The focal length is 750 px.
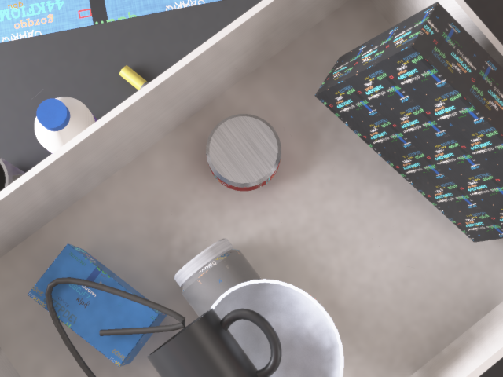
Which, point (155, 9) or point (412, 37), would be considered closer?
point (412, 37)

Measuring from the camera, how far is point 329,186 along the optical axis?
0.870 m

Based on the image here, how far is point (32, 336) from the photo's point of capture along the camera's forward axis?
0.844m

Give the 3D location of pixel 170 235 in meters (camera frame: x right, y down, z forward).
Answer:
(-0.093, 0.054, 0.862)

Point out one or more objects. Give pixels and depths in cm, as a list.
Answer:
- bowl [292, 325]: 74.5 cm
- box [96, 305]: 77.6 cm

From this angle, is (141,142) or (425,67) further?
(141,142)

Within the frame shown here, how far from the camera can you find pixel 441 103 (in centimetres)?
67.9

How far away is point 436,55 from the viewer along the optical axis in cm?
65.1

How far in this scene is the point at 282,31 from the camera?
83.5 cm

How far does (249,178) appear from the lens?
836 millimetres

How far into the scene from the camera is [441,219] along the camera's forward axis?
0.863 metres

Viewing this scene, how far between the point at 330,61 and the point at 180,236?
273 millimetres

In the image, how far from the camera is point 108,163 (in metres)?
0.825

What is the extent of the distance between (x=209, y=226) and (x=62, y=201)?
16.7 centimetres

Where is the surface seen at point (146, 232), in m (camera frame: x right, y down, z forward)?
(-0.120, 0.050, 0.862)

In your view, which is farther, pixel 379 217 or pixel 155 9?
pixel 155 9

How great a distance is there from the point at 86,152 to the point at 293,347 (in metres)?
0.283

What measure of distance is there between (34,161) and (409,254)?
17.67 inches
